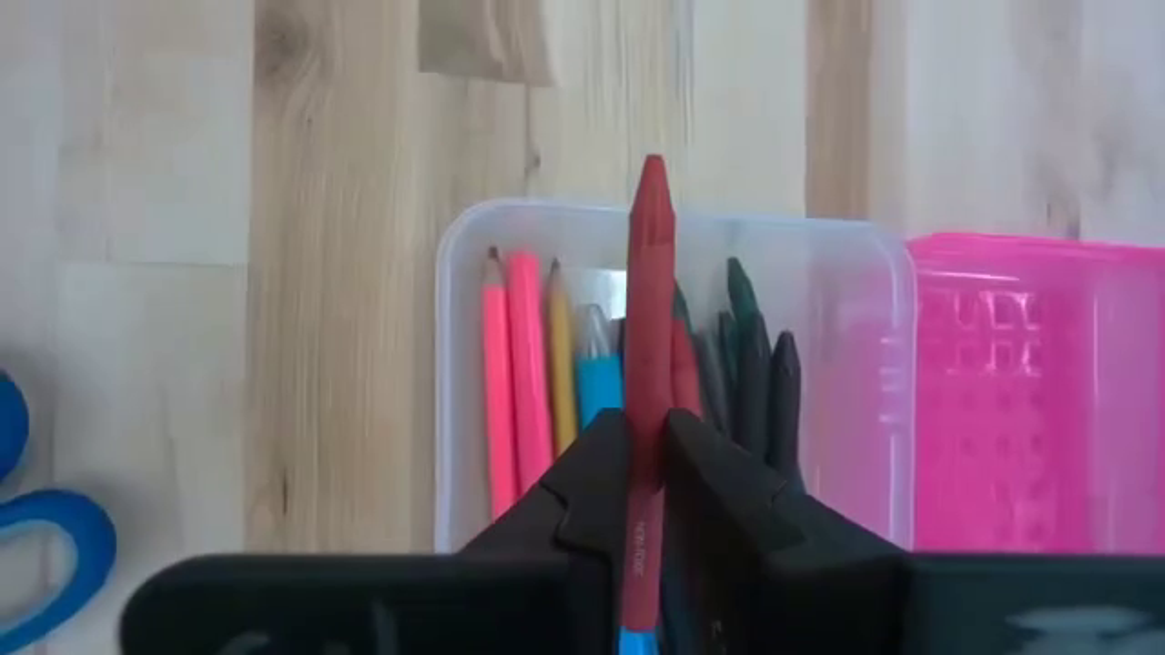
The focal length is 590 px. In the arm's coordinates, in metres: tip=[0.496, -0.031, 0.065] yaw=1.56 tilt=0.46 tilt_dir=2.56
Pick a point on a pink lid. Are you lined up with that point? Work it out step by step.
Pink lid: pixel (1036, 393)
Where the gripper would land: (563, 398)
Gap right in the picture ≈ 0.190 m
Gap up in the picture ≈ -0.003 m
Picture right, in the arm's axes = (cos(yaw), sin(yaw)) = (cos(1.56), sin(1.56)) = (0.011, 1.000)
Picture up, in the arm's axes = (-sin(yaw), cos(yaw)) = (-1.000, 0.011)
Move = gap right × picture right + gap up × picture up = 0.190 × (0.011, 1.000) + (-0.003) × (-1.000, 0.011) = (0.005, 0.190) m
Goal = tip + move = (0.496, -0.031) + (0.005, 0.190) = (0.501, 0.159) m
Distance to move = √(0.005² + 0.190²) = 0.190 m
Lined up (within 0.02 m)? 0.190 ≥ 0.02, so no
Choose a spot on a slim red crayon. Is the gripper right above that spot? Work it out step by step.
Slim red crayon: pixel (650, 275)
Where the gripper would land: (563, 398)
Gap right in the picture ≈ -0.004 m
Gap up in the picture ≈ 0.027 m
Picture right, in the arm's axes = (cos(yaw), sin(yaw)) = (cos(1.56), sin(1.56)) = (0.011, 1.000)
Picture up, in the arm's axes = (-sin(yaw), cos(yaw)) = (-1.000, 0.011)
Move = gap right × picture right + gap up × picture up = -0.004 × (0.011, 1.000) + 0.027 × (-1.000, 0.011) = (-0.027, -0.004) m
Goal = tip + move = (0.496, -0.031) + (-0.027, -0.004) = (0.469, -0.035) m
Distance to move = √((-0.027)² + (-0.004)²) = 0.027 m
Lined up (within 0.02 m)? 0.027 ≥ 0.02, so no
